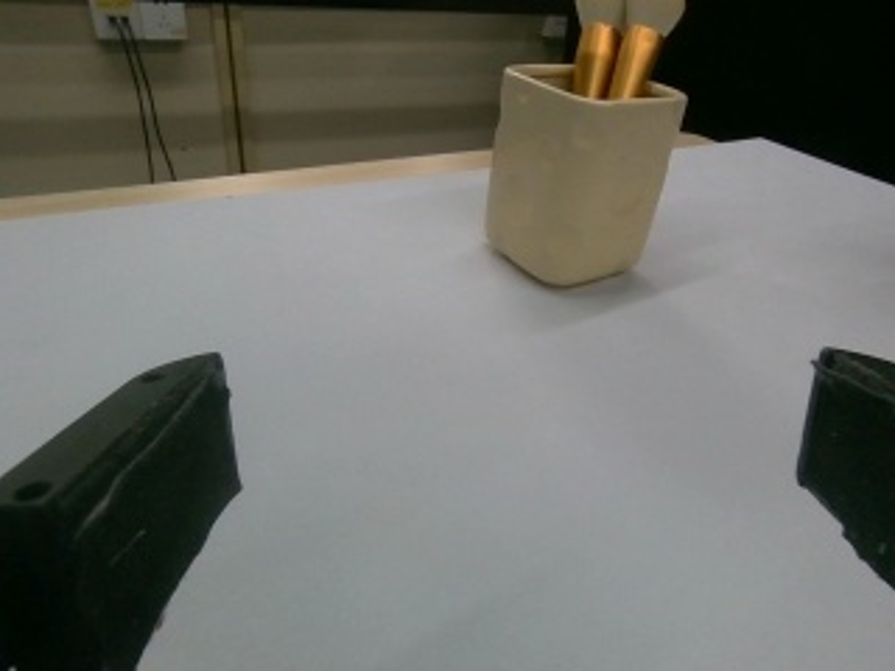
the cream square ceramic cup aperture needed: 3.7 inches
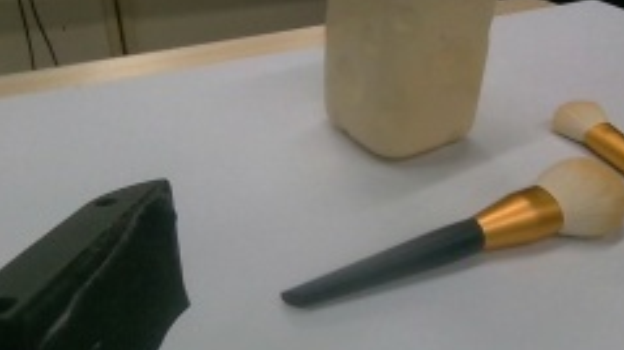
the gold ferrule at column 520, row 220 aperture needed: 0.9 inches
